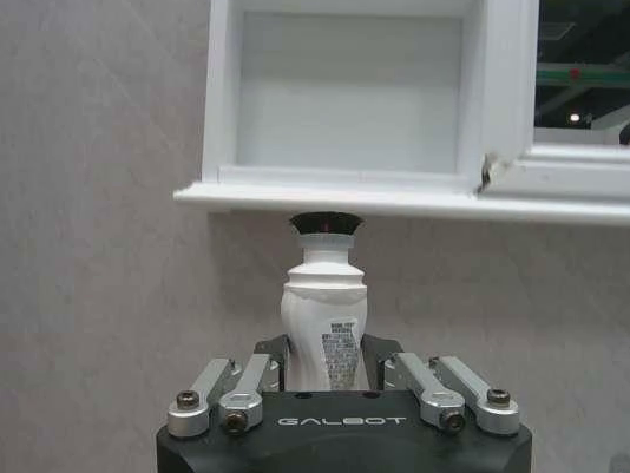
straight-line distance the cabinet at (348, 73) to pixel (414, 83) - 0.079 m
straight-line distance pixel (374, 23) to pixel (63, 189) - 0.427 m
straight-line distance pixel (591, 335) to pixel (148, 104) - 0.595 m
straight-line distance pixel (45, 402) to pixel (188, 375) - 0.181 m
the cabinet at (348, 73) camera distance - 0.552 m
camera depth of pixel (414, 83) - 0.551 m
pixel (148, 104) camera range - 0.560 m
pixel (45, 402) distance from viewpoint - 0.550 m
